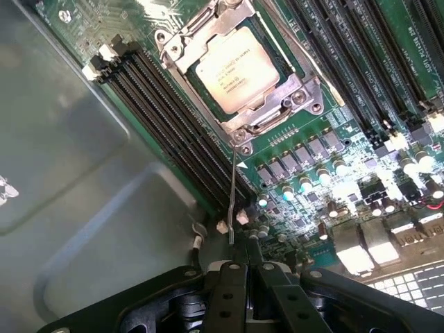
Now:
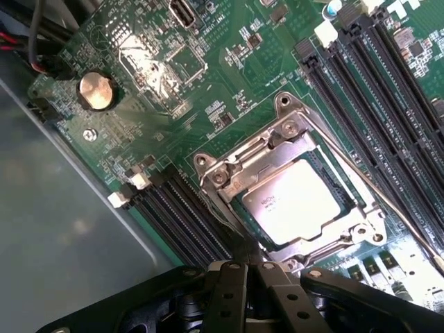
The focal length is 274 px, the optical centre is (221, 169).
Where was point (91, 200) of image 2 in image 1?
[70, 76]
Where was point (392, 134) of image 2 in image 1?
[326, 1]
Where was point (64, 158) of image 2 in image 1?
[45, 38]
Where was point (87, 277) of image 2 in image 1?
[63, 127]
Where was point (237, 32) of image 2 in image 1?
out of view
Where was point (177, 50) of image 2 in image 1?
out of view
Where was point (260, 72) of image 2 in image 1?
out of view
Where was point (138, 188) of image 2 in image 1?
[105, 59]
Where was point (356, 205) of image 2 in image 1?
[293, 73]
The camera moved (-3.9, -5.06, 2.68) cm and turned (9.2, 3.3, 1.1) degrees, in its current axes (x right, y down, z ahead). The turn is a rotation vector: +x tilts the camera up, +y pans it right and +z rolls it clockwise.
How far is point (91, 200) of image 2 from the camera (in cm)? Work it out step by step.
Same point in image 1: (70, 76)
Lens distortion: small
With the camera's turn undone = (70, 76) rotated by (-9.2, -3.3, -1.1) degrees = (54, 124)
Shift in y = 124 − 200 = -76 px
Pixels from centre = 124 − 169 = -45 px
Depth = (focal length × move down − pixels from centre × move ahead) ÷ shift = (274 × (-5.06) − (-45) × 2.68) ÷ (-76) = (-1386.44 − (-120.6)) ÷ (-76) = -1265.84 ÷ (-76) = 16.7 cm
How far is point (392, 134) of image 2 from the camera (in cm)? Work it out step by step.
Same point in image 1: (326, 1)
Lens distortion: small
With the camera's turn undone = (326, 1) rotated by (-9.2, -3.3, -1.1) degrees = (298, 57)
Shift in x = 298 − 392 = -94 px
Pixels from centre = 298 − 221 = 77 px
Depth = (focal length × move right − pixels from centre × move ahead) ÷ shift = (274 × (-3.9) − 77 × 2.68) ÷ (-94) = (-1068.6 − 206.36) ÷ (-94) = -1274.96 ÷ (-94) = 13.6 cm
